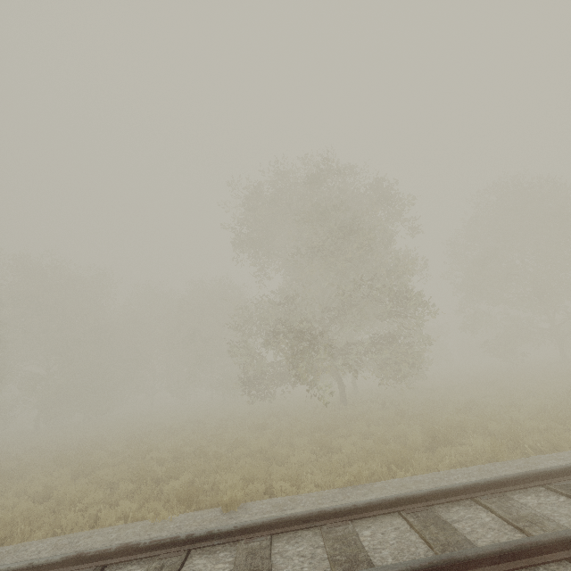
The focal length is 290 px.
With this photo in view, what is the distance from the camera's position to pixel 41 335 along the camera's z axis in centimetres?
2845

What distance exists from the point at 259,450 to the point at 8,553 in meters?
6.78

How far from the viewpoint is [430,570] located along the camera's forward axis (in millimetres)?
3006

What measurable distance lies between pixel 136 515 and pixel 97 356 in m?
31.5

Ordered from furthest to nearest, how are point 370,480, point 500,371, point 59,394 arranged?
point 59,394, point 500,371, point 370,480

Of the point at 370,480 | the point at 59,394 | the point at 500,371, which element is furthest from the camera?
the point at 59,394

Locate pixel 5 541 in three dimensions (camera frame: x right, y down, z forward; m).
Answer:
(-6.12, 5.59, 6.25)

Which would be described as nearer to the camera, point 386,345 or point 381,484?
point 381,484

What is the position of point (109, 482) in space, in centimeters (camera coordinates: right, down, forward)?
(-594, 663, 962)

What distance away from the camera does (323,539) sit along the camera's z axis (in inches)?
157

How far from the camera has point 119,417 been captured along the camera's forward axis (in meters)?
32.6

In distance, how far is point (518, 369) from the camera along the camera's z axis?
2425cm

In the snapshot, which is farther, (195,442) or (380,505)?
(195,442)

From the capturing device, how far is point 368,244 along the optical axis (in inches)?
555

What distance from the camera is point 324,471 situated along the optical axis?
23.9 feet

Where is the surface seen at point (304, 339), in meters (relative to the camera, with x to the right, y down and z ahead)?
(0.86, 2.43, 12.83)

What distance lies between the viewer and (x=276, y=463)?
9234 millimetres

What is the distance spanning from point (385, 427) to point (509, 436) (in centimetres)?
486

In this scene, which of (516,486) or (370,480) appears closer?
(516,486)

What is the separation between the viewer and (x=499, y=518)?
157 inches
